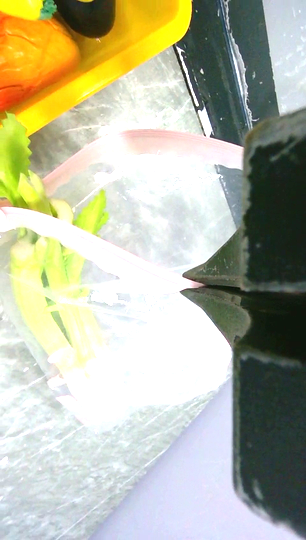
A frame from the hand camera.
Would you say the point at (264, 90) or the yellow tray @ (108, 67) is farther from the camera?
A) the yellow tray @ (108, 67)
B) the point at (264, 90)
B
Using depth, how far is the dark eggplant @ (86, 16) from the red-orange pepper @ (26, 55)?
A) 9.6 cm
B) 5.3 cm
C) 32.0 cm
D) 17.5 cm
B
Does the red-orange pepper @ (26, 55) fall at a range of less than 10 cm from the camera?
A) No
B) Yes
A
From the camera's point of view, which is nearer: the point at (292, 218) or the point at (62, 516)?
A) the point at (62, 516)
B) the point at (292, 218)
B
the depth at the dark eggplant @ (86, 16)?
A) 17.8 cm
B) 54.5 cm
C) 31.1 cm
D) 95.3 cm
A
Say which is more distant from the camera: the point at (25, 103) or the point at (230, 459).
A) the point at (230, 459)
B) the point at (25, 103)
A
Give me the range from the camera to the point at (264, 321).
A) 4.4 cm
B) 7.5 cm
A
